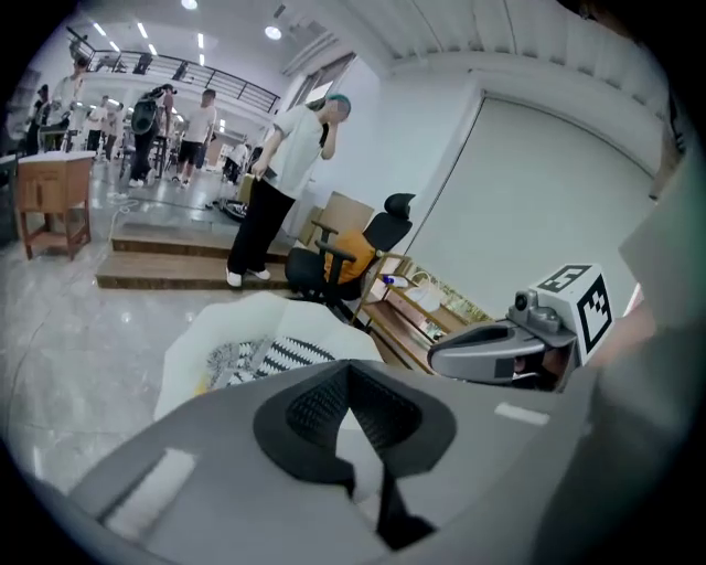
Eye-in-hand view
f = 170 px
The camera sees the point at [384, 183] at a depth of 131 cm.
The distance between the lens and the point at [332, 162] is 178 cm.
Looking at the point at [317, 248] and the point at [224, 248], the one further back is the point at [317, 248].
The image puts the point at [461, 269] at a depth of 110 cm.
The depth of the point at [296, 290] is 152 cm.
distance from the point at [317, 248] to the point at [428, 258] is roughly 111 cm
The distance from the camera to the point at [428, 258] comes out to 127 cm.
